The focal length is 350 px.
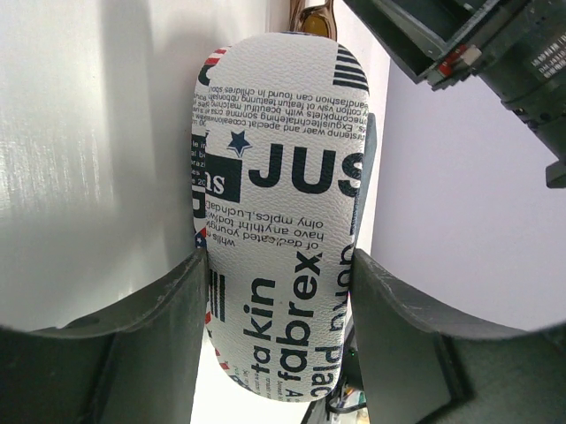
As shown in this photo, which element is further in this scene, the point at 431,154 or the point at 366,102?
the point at 431,154

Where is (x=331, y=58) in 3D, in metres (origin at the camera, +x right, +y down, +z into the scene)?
(0.017, -0.054, 0.121)

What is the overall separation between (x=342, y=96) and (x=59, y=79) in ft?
0.29

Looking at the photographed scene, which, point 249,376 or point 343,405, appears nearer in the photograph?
point 249,376

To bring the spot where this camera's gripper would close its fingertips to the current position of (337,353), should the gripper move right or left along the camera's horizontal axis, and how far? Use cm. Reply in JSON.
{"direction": "right", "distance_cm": 2.6}

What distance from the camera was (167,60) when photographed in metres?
0.14

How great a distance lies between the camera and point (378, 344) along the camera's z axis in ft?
0.31

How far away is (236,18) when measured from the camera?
17.9cm

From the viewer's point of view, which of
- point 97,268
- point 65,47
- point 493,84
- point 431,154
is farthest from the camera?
point 431,154

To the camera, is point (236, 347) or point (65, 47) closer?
point (65, 47)

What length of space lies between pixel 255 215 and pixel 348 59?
65mm

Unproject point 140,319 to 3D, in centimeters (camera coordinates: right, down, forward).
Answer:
(-3.1, 2.4, 7.6)

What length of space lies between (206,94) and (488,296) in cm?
84.5

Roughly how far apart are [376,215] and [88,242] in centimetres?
77.1

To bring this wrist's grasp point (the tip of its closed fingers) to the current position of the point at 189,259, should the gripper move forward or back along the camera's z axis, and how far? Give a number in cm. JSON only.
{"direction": "back", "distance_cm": 2.4}

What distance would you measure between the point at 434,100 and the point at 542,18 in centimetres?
58.0

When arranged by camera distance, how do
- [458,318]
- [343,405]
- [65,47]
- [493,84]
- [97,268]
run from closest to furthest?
[458,318], [65,47], [97,268], [493,84], [343,405]

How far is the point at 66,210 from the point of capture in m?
0.11

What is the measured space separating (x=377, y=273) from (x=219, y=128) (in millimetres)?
76

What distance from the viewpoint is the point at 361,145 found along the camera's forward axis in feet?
0.41

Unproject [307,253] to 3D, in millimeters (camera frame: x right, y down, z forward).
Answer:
(10, 15, 133)

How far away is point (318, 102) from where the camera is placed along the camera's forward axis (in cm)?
12.1

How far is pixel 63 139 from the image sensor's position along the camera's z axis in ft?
0.34

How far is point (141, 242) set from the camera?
0.456 feet

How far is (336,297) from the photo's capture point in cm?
13.9

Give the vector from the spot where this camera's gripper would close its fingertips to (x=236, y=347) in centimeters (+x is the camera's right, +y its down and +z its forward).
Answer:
(-1.8, 4.2, 0.4)

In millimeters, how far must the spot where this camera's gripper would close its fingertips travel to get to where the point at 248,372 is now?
58
